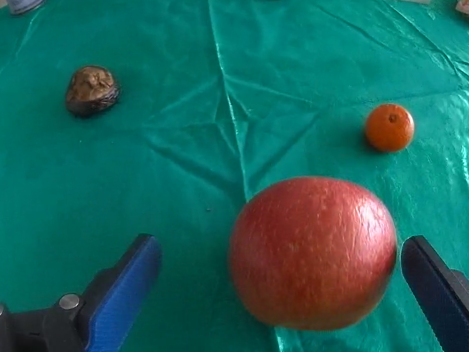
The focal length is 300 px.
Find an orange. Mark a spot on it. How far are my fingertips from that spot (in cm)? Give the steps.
Where the fingertips would meet: pixel (279, 229), depth ~ 13.1 cm
Orange: pixel (389, 127), depth ~ 18.5 cm
Forward = object depth - fingertip depth = 18.5 - 13.1 = 5.4 cm
Right of the fingertips ~ 7.1 cm
Down from the fingertips ~ -5.0 cm
Distance = sqrt(forward**2 + right**2 + down**2) = sqrt(5.4**2 + 7.1**2 + (-5.0)**2) = 10.2 cm
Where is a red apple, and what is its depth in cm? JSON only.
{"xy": [313, 252], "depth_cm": 9.1}
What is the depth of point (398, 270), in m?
0.150
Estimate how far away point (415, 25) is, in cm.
32.1
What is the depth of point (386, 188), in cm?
18.1
